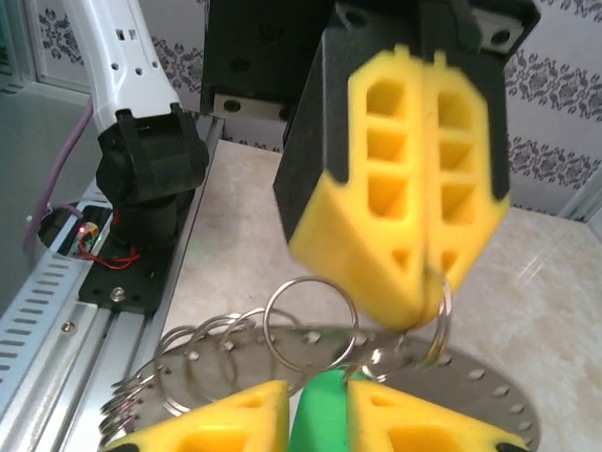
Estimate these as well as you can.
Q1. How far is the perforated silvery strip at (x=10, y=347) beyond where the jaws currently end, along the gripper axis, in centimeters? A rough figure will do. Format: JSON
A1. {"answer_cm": 19}

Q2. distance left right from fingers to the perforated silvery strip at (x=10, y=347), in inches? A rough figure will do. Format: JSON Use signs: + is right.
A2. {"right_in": -10}

